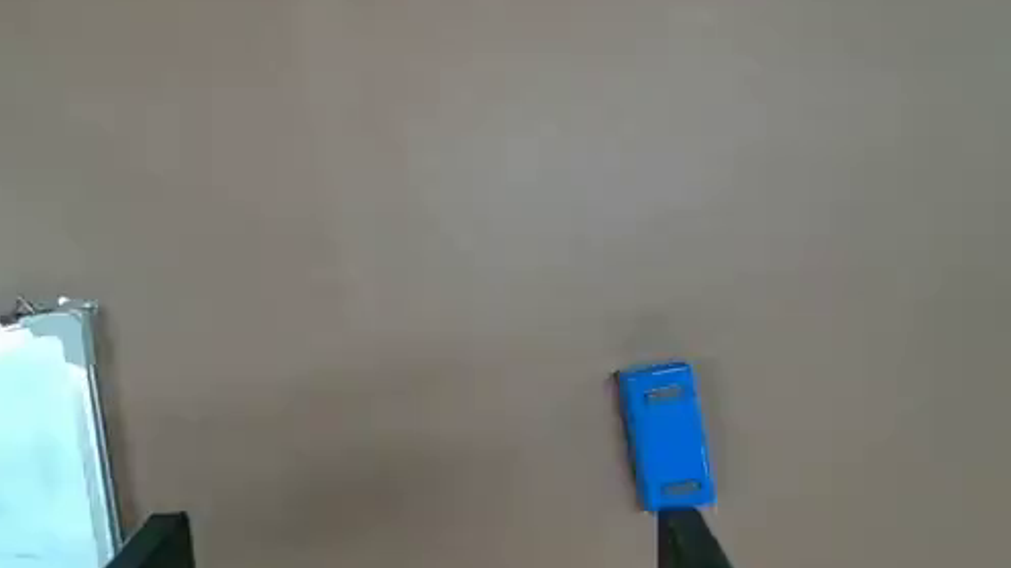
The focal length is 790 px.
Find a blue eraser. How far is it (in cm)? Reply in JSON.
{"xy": [661, 406], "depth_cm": 59.1}
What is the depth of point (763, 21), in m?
0.632
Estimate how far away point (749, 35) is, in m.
0.632
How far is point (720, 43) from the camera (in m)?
0.631
